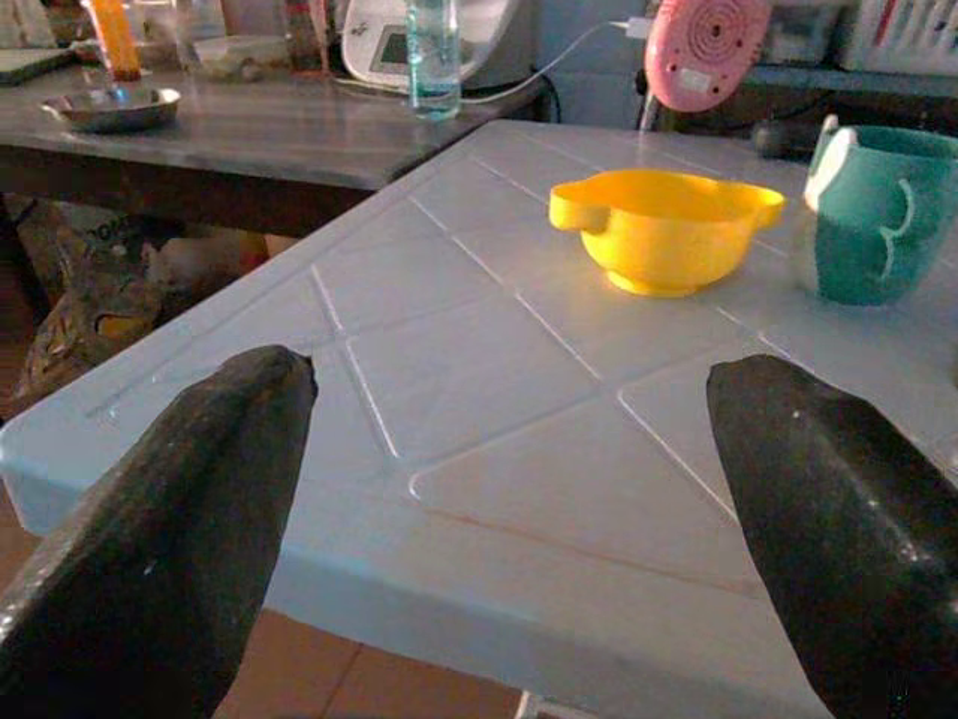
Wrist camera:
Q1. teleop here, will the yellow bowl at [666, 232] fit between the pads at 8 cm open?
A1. Nope.

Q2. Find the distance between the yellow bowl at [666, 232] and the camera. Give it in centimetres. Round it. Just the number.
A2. 32

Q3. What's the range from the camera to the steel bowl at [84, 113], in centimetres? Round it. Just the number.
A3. 67

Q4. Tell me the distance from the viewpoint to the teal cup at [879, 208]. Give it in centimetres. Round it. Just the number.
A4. 31

